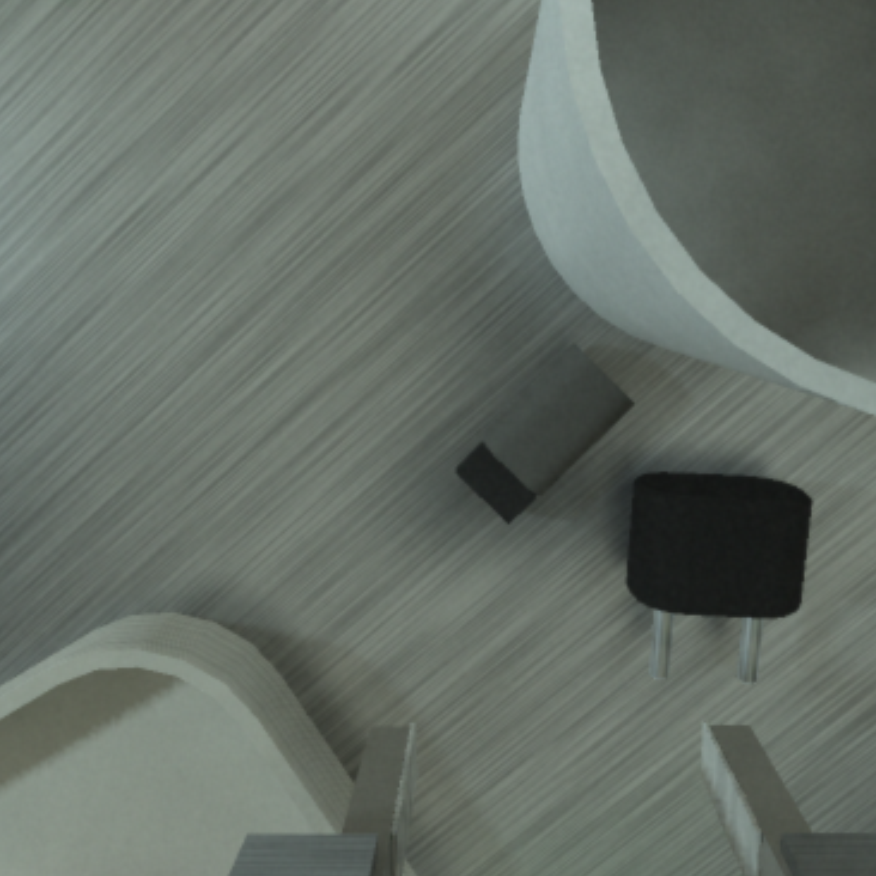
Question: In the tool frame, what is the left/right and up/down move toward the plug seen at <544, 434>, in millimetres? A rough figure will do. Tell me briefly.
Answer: Just 0 millimeters to the left and 43 millimeters up.

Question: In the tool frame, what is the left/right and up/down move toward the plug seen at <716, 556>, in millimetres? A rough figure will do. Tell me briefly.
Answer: Just 33 millimeters to the right and 22 millimeters up.

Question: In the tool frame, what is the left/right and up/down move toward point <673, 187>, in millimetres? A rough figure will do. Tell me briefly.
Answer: Just 26 millimeters to the right and 94 millimeters up.

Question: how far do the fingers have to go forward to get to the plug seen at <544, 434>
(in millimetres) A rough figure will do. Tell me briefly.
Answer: 49 millimeters more.

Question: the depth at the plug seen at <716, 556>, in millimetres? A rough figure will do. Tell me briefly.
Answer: 173 millimeters.

